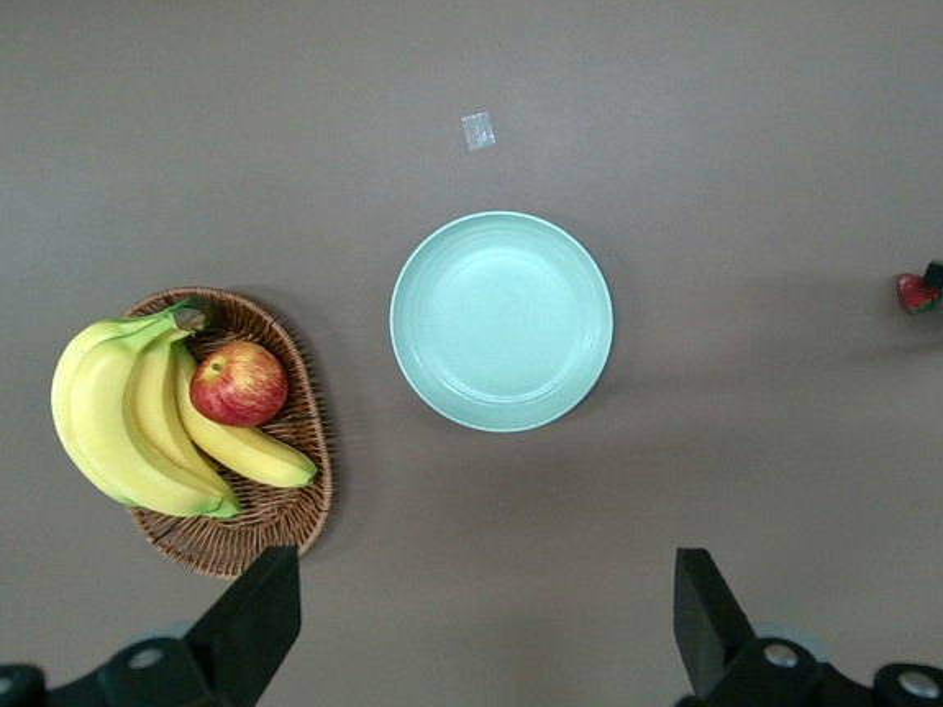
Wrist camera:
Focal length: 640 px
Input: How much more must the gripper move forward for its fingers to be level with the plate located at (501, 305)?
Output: 0.422m
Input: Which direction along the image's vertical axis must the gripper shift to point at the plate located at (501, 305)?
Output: up
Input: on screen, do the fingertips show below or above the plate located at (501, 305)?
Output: below
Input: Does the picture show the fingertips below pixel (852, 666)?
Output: no
